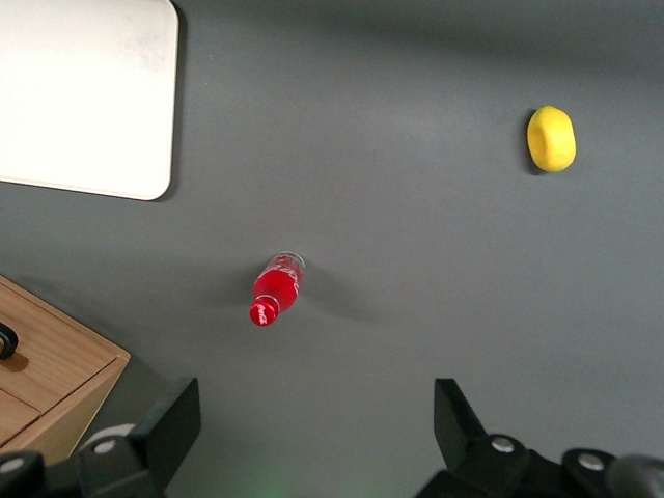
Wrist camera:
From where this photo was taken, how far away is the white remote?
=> no white remote in this image
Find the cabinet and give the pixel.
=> (47, 363)
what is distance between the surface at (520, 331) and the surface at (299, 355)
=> 0.341 metres
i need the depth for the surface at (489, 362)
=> 0.619 metres
